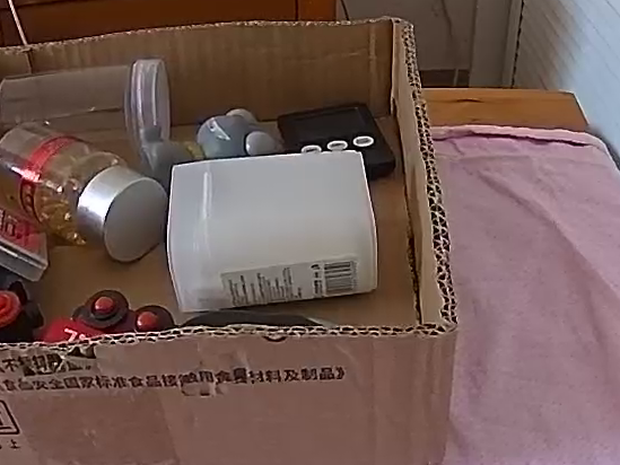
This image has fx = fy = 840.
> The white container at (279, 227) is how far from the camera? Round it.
33 centimetres.
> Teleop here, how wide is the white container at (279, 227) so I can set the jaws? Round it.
8 centimetres.
